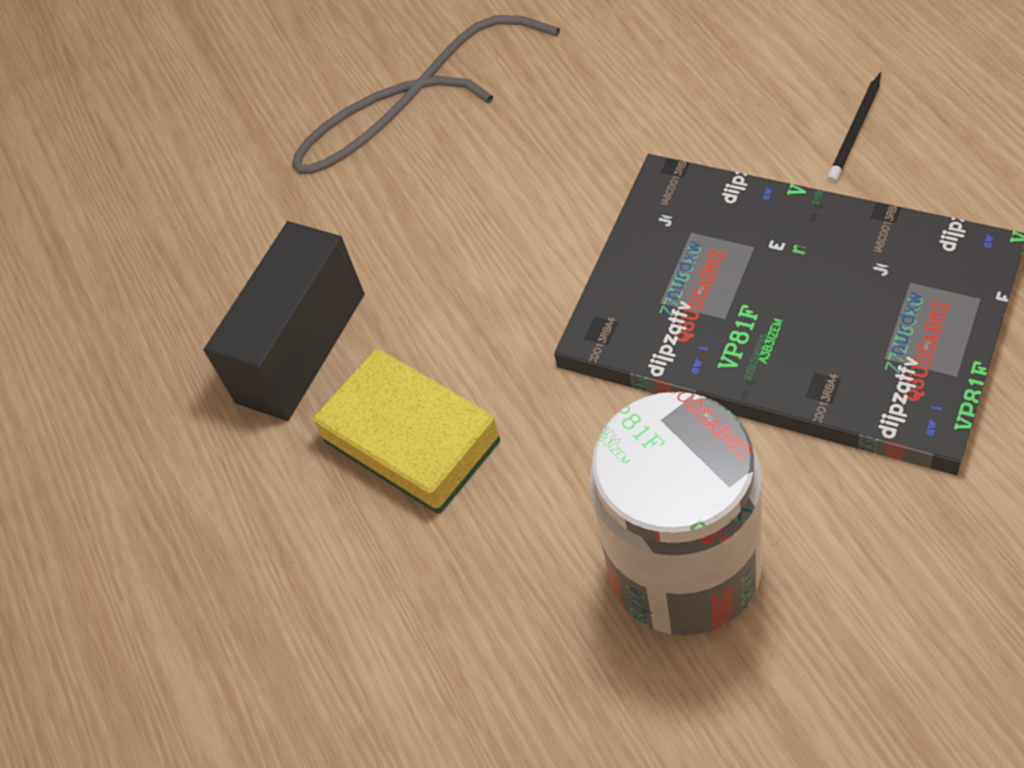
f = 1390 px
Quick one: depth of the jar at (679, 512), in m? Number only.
0.663
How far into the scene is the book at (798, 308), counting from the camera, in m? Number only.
0.847
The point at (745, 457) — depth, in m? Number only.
0.673
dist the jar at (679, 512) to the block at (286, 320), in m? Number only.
0.297
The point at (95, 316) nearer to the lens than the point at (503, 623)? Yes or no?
No.
